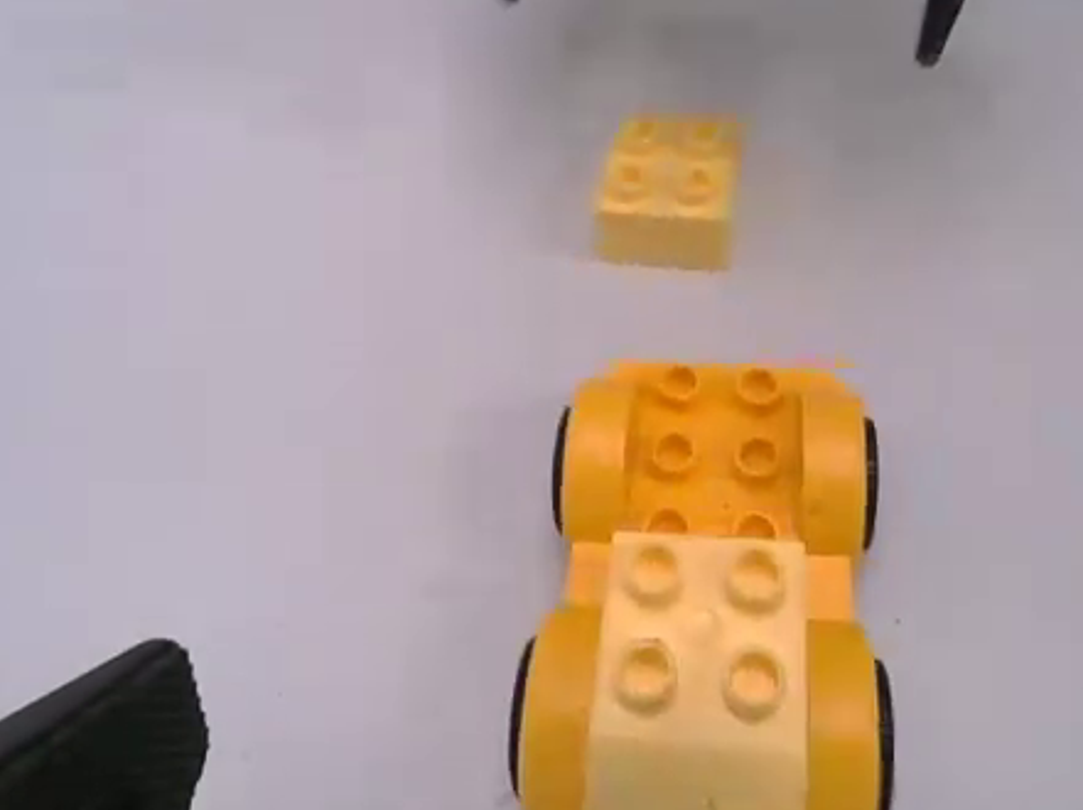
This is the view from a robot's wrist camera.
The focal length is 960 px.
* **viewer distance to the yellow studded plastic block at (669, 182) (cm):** 24.0
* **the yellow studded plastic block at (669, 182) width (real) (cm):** 3.4
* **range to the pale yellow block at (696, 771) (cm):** 13.8
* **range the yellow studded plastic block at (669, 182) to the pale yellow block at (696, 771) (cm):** 14.4
